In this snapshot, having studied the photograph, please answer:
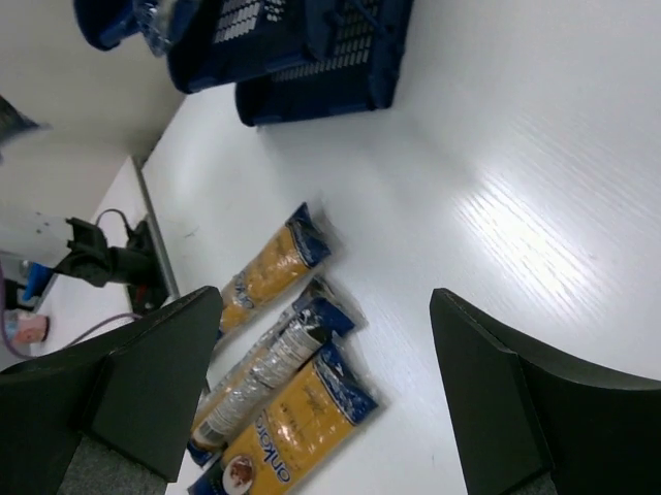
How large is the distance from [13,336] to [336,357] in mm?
914

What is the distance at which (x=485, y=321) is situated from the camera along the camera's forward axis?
10.7 cm

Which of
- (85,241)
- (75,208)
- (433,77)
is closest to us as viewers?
(433,77)

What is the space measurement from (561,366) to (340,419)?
0.34 metres

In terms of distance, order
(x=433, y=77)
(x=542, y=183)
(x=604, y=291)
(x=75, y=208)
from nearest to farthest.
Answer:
(x=604, y=291) < (x=542, y=183) < (x=433, y=77) < (x=75, y=208)

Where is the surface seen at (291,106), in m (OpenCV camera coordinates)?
(-0.064, -0.183, 0.536)

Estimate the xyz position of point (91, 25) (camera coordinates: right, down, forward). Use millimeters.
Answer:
(-263, -232, 424)

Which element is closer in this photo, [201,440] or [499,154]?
[499,154]

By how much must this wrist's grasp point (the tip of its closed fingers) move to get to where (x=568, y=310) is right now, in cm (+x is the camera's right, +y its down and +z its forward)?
(17.9, 3.1, 15.4)

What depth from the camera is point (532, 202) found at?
33.6cm

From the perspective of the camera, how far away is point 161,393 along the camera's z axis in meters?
0.10

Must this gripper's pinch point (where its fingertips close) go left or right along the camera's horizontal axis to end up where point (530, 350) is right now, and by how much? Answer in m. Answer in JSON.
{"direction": "right", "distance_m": 0.047}

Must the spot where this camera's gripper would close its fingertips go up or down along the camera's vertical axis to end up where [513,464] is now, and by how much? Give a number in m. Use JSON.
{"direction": "down", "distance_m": 0.024}

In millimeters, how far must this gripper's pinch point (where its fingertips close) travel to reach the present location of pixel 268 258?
341

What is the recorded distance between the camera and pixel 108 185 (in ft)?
2.95

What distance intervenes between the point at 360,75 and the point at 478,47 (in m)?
0.13

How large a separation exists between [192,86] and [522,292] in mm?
438

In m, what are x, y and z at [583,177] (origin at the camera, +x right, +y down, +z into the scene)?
(0.191, -0.052, 0.315)

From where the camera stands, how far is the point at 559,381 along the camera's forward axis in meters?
0.07

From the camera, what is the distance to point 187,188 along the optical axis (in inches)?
27.68

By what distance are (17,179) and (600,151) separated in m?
0.98

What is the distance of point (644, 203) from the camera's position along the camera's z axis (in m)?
0.29

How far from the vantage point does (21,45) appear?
653 mm

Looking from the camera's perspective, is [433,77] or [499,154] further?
[433,77]

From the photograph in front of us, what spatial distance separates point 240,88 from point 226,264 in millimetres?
251

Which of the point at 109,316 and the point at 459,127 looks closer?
the point at 459,127

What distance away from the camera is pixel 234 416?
1.534ft
